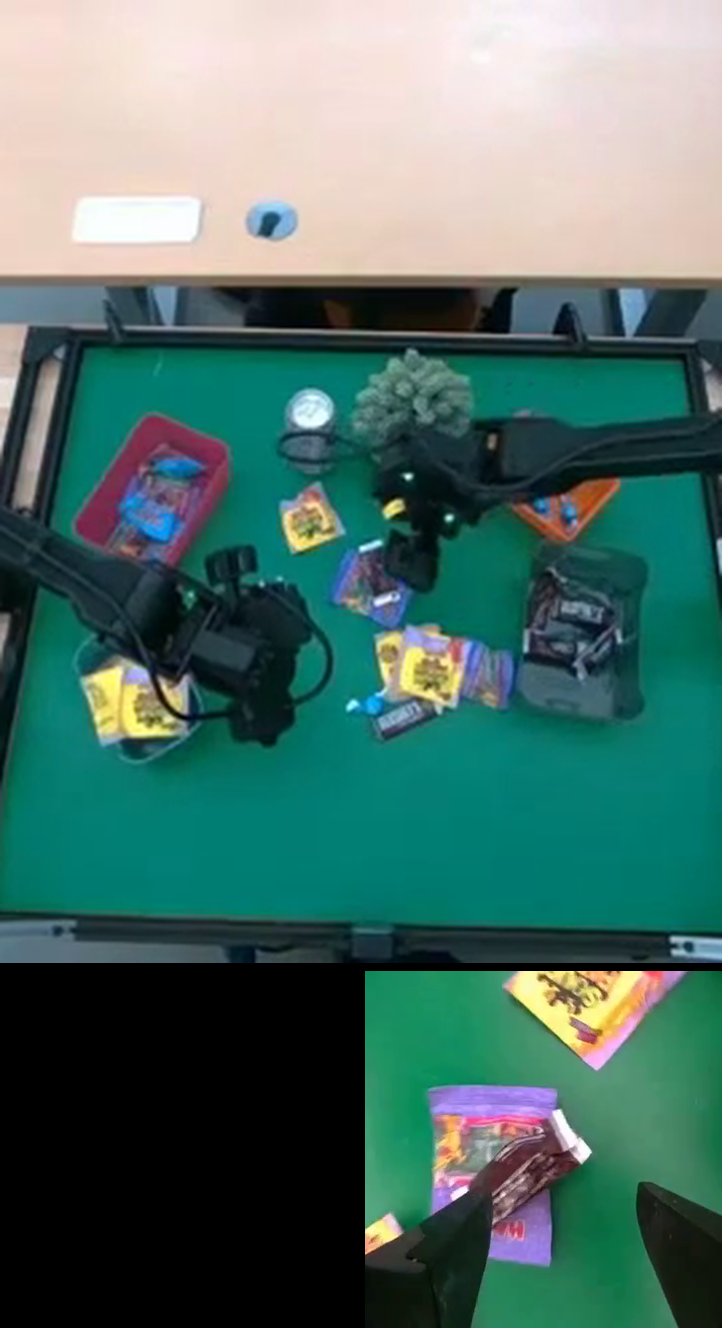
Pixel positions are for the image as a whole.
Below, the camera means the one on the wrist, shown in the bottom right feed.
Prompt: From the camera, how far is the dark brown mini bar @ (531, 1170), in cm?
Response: 15.7 centimeters

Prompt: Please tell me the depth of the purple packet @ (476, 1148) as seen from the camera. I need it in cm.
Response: 18.3 centimeters

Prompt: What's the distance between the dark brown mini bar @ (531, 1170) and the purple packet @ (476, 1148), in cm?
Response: 4.4 centimeters

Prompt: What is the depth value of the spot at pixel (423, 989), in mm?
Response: 203 millimeters

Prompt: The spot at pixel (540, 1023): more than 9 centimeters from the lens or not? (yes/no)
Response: yes

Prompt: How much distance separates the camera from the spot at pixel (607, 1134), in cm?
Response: 17.7 centimeters

